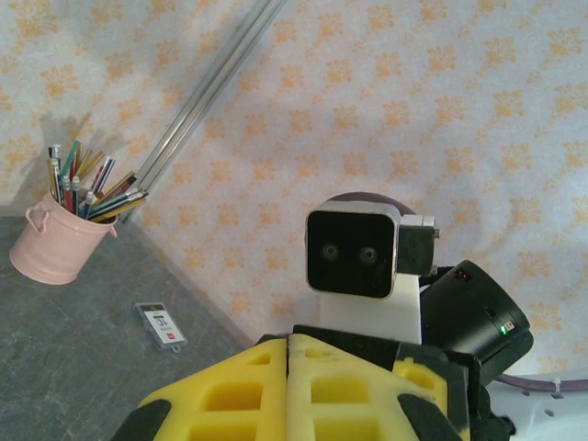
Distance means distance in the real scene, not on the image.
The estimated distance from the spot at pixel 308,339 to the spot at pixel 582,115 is 73.4 cm.
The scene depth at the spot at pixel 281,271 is 74.5 cm.
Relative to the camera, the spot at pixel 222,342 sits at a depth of 66.7 cm.
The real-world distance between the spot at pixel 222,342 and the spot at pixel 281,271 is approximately 17.9 cm.
